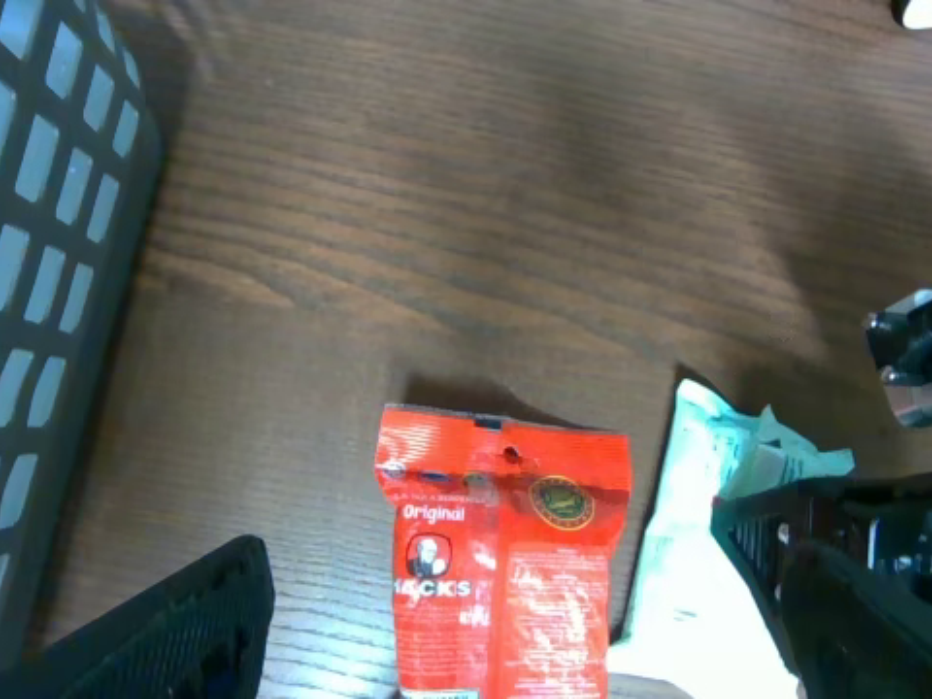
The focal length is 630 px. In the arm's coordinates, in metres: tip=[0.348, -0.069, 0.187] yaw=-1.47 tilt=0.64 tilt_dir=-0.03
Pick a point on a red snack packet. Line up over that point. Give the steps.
Red snack packet: pixel (507, 492)
Where the gripper would land: (480, 505)
Offset right in the picture ~ 0.012 m
Offset up in the picture ~ 0.005 m
Picture right, in the arm's axes = (cos(yaw), sin(yaw)) = (cos(-1.47), sin(-1.47)) = (0.101, -0.995)
Picture up, in the arm's axes = (-sin(yaw), cos(yaw)) = (0.995, 0.101)
Move = offset right * picture right + offset up * picture up = 0.012 * (0.101, -0.995) + 0.005 * (0.995, 0.101) = (0.006, -0.011) m
Target = tip + move = (0.348, -0.069) + (0.006, -0.011) = (0.354, -0.080) m
Distance to move = sqrt(0.006**2 + (-0.011)**2) = 0.013 m
Lined up before the move (within 0.02 m)? 0.013 < 0.02, so yes
